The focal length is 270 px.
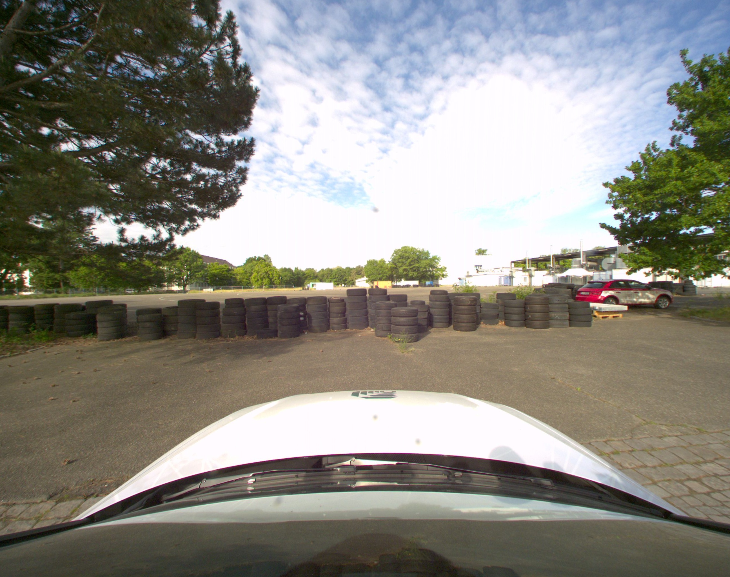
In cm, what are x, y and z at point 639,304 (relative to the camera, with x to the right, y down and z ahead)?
(1287, 82, 1306)

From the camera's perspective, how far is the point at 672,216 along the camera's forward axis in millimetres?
9275

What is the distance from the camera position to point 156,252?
12.1 m

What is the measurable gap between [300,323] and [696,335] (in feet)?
34.9

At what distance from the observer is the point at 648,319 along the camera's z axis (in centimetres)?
995

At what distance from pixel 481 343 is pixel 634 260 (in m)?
8.03

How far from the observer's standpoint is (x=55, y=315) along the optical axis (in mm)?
9813

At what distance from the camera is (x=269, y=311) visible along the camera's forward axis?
339 inches

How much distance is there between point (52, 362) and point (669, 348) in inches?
518

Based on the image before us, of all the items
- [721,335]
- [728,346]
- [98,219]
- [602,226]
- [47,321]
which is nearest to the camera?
[98,219]

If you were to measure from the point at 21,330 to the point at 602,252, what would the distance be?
2907 inches

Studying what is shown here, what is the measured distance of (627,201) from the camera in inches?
351

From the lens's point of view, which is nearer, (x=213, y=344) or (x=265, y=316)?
(x=213, y=344)

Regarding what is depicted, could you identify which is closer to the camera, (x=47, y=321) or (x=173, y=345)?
(x=173, y=345)

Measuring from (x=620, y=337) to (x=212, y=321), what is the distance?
11178 mm

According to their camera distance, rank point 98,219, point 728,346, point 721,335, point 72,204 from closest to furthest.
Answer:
point 72,204, point 98,219, point 728,346, point 721,335

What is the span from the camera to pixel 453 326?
837cm

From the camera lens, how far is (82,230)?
4.99 metres

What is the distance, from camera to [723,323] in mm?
8837

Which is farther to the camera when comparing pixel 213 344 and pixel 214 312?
pixel 214 312

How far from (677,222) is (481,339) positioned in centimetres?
678

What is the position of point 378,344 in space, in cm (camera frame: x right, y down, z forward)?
(19, 138, 669)

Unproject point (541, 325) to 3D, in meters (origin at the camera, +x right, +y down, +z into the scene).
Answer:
(5.35, 1.19, 8.54)
